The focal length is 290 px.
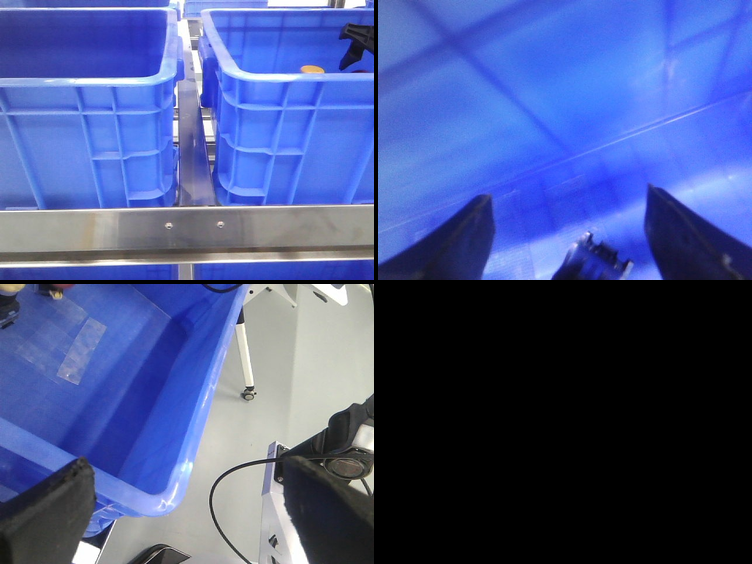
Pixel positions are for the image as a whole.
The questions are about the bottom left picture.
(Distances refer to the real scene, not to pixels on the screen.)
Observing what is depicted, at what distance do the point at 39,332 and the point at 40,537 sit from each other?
1.300 feet

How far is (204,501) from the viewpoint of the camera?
128.7 cm

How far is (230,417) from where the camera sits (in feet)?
5.26

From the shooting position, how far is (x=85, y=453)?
36.2 centimetres

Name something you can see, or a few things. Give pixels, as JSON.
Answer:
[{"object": "black cable", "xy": [215, 520]}]

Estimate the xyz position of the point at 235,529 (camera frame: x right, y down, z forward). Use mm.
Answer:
(213, 523, 1273)

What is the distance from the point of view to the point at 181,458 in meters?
0.23

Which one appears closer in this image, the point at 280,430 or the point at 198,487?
the point at 198,487

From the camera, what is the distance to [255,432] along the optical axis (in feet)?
5.35

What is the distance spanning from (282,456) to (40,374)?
410 millimetres

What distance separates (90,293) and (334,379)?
2.25m

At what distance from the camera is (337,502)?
7.6 cm

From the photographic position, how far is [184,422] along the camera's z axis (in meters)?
0.27

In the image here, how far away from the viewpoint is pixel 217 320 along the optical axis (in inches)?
16.41

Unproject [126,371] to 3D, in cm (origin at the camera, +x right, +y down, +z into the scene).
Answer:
(-9.7, -6.2, 45.3)

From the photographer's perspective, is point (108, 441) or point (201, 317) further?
point (201, 317)

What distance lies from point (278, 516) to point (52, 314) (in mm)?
471

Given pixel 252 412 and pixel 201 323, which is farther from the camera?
pixel 252 412
